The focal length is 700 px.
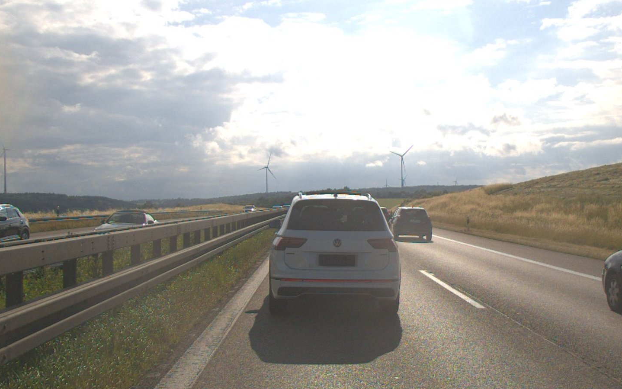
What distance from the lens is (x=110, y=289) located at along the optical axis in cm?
697

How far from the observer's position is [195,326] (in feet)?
28.9

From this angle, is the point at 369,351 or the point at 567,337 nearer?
the point at 369,351

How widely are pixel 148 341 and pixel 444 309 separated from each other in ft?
16.2

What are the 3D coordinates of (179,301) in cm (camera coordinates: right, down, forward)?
(-169, 131, 907)

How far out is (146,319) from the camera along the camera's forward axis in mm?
7475

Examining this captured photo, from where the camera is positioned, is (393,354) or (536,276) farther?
(536,276)

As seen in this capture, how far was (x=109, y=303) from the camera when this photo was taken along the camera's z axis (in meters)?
7.02

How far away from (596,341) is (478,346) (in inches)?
59.8

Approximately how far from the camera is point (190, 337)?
813 centimetres

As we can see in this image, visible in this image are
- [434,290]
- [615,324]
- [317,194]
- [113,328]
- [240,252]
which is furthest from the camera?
[240,252]

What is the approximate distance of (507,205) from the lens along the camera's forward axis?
7512 cm

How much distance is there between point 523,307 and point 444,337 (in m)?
3.00

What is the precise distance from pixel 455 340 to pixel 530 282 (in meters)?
6.95

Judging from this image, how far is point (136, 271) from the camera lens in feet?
29.4

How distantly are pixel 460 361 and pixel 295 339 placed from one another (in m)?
1.97

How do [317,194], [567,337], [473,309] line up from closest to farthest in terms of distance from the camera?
[567,337], [473,309], [317,194]

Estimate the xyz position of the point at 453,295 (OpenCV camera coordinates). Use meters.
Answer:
(2.47, 1.67, 12.02)

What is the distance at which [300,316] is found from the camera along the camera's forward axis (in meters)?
9.15

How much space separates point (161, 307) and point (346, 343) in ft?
7.61

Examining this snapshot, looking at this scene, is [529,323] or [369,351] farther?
[529,323]

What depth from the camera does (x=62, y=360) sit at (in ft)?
17.8

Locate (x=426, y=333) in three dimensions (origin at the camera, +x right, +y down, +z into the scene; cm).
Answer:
(139, 159, 831)
